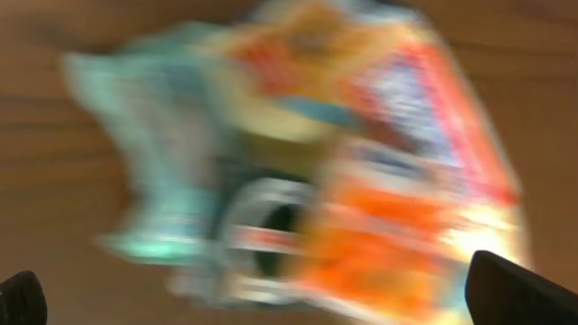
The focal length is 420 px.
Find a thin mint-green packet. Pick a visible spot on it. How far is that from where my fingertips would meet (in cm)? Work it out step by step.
Where the fingertips would meet: pixel (243, 299), depth ≈ 9.5 cm
Thin mint-green packet: pixel (138, 86), depth ≈ 19.5 cm
Forward = object depth - fingertip depth = 19.5 - 9.5 = 10.0 cm
Right of the fingertips ≈ -4.9 cm
Down from the fingertips ≈ -6.4 cm
Total distance = √(forward² + right² + down²) = √(10.0² + (-4.9)² + (-6.4)²) = 12.8 cm
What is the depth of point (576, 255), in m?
0.28
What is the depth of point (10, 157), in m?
0.21
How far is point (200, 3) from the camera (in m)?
0.25
